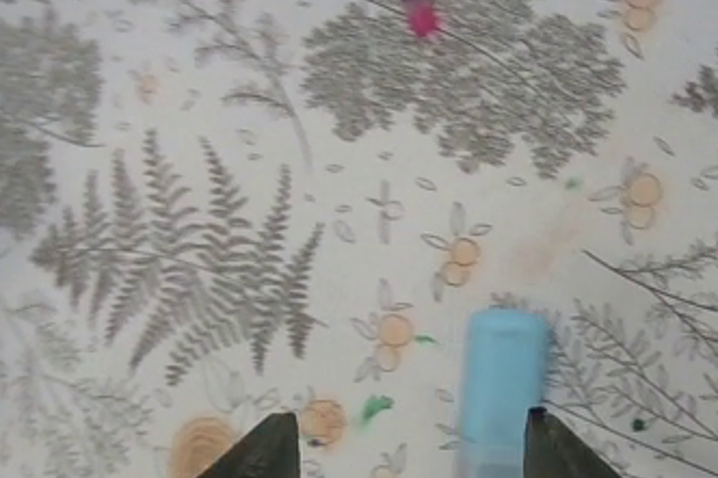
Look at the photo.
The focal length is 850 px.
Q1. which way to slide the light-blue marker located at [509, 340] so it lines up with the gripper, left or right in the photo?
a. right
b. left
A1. b. left

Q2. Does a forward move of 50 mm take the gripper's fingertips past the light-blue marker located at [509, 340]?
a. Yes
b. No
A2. b. No

